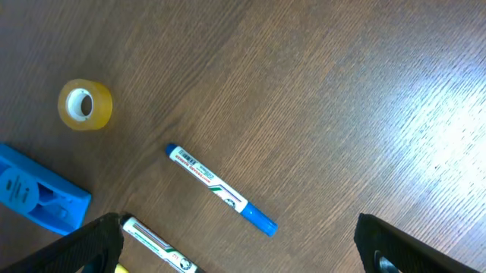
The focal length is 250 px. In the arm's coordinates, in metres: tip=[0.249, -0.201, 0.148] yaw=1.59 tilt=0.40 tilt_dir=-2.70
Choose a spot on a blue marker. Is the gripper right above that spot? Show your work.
Blue marker: at (179, 155)
Spot straight below the gripper: (268, 160)
Error right in the picture ≈ -0.090 m
Error up in the picture ≈ 0.005 m
Picture right, in the arm's axes = (cos(yaw), sin(yaw)) = (cos(1.59), sin(1.59)) = (-0.019, 1.000)
Picture up, in the arm's axes = (-sin(yaw), cos(yaw)) = (-1.000, -0.019)
Move = error right × picture right + error up × picture up = -0.090 × (-0.019, 1.000) + 0.005 × (-1.000, -0.019) = (-0.003, -0.090) m
Goal = tip + move = (0.249, -0.201) + (-0.003, -0.090) = (0.246, -0.291) m
Length of the move = √((-0.003)² + (-0.090)²) = 0.090 m
Lined up (within 0.02 m)? 0.090 ≥ 0.02, so no
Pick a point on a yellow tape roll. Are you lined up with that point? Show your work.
Yellow tape roll: at (80, 88)
Spot straight below the gripper: (268, 160)
Error right in the picture ≈ -0.201 m
Error up in the picture ≈ 0.075 m
Picture right, in the arm's axes = (cos(yaw), sin(yaw)) = (cos(1.59), sin(1.59)) = (-0.019, 1.000)
Picture up, in the arm's axes = (-sin(yaw), cos(yaw)) = (-1.000, -0.019)
Move = error right × picture right + error up × picture up = -0.201 × (-0.019, 1.000) + 0.075 × (-1.000, -0.019) = (-0.071, -0.202) m
Goal = tip + move = (0.249, -0.201) + (-0.071, -0.202) = (0.178, -0.403) m
Length of the move = √((-0.071)² + (-0.202)²) = 0.214 m
Lined up (within 0.02 m)? 0.214 ≥ 0.02, so no
